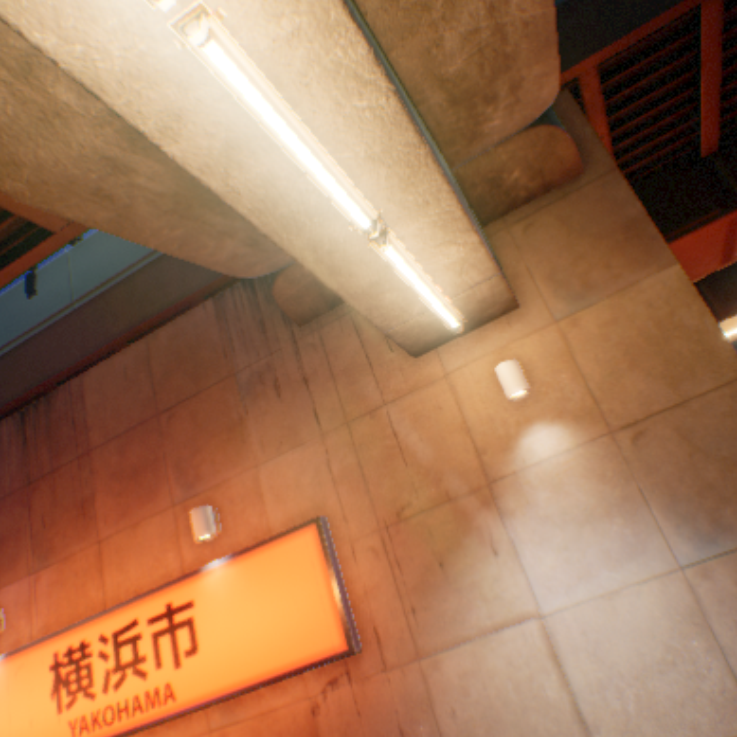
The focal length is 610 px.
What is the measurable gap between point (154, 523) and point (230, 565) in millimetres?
1714

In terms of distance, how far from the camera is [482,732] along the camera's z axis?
6391 millimetres

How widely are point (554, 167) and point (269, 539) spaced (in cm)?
599

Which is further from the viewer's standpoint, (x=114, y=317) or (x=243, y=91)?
(x=114, y=317)

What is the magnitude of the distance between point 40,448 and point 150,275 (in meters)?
3.54

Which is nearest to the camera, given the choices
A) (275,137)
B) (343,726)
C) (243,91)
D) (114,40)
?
(114,40)

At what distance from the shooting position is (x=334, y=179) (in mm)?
4693

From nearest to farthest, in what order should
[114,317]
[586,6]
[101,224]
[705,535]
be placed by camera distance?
[101,224]
[705,535]
[586,6]
[114,317]

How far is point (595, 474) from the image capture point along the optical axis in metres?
6.63

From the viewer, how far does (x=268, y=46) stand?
3.62 m

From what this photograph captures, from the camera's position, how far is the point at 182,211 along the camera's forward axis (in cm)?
587

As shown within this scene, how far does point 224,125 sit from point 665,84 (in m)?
8.27

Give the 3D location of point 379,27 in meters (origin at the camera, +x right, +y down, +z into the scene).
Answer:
(0.09, -2.59, 4.60)

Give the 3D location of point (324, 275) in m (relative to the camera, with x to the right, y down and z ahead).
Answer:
(-0.41, -0.89, 5.79)

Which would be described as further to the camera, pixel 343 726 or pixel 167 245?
pixel 343 726

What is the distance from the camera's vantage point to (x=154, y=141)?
397 cm

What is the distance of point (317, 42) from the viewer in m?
3.69

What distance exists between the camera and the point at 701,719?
561 centimetres

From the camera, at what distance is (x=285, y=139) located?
4.09m

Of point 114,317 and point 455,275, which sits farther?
point 114,317

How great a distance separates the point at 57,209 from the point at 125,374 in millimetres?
5568

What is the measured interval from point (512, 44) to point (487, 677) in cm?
636

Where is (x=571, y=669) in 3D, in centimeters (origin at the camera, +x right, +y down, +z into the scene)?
(209, 310, 619)
